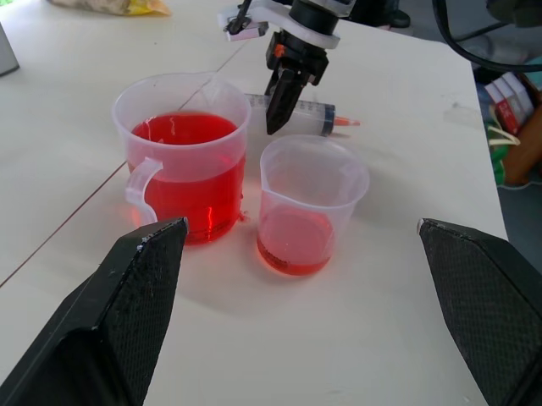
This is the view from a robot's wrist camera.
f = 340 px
Query: Now find how far the surface at (3, 254) is from the surface at (351, 133). I need it in cm.
Result: About 34.9 cm.
Query: Does the surface at (488, 101) lie farther from the camera than the surface at (195, 116)? True or false?
Result: True.
Query: Estimate depth: the surface at (211, 186). I need it in cm.
Result: About 22.7 cm.
Query: please estimate depth for the surface at (351, 133)
I need it in cm.
Result: About 39.1 cm.
Query: The surface at (3, 254) vs the surface at (410, 157), which is nearer the lens?
Result: The surface at (3, 254).
Query: Report the point-to-point distance between the surface at (474, 289) and the surface at (410, 157). I need it in cm.
Result: About 33.2 cm.
Query: what is distance of the surface at (474, 289) to the camera
I need it in cm.
Result: About 7.4 cm.
